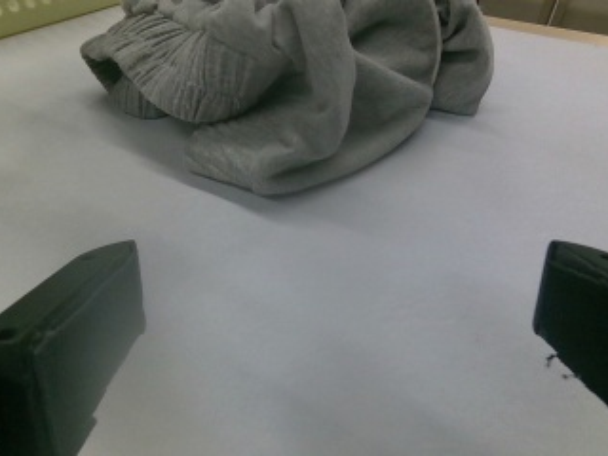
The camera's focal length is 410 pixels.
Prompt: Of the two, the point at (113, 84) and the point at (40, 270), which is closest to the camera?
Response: Measured from the camera, the closer of the point at (113, 84) and the point at (40, 270) is the point at (40, 270).

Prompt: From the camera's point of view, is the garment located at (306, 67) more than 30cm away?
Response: Nope.

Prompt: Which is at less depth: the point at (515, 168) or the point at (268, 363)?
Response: Of the point at (268, 363) and the point at (515, 168), the one nearer the lens is the point at (268, 363).

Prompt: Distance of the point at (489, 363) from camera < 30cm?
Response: Yep.

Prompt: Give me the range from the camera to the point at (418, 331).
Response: The picture puts the point at (418, 331) at a depth of 14.8cm.

